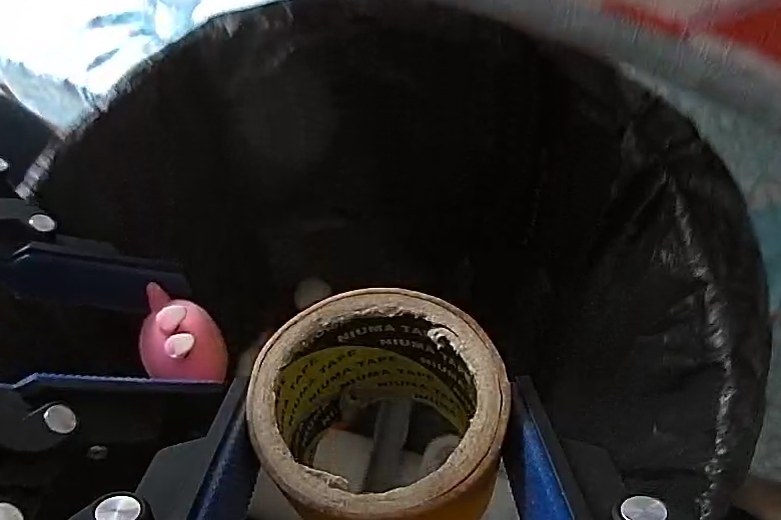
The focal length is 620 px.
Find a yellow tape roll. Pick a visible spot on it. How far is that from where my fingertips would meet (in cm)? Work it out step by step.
Where the fingertips would meet: pixel (398, 419), depth ≈ 12.9 cm
Yellow tape roll: pixel (357, 343), depth ≈ 12.2 cm
Ahead = object depth − fingertip depth = 12.2 − 12.9 = -0.7 cm
Right of the fingertips ≈ -0.8 cm
Down from the fingertips ≈ -1.8 cm
Distance = √(ahead² + right² + down²) = √((-0.7)² + (-0.8)² + (-1.8)²) = 2.1 cm
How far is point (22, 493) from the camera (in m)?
0.10
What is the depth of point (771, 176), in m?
0.29
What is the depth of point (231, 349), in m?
0.30
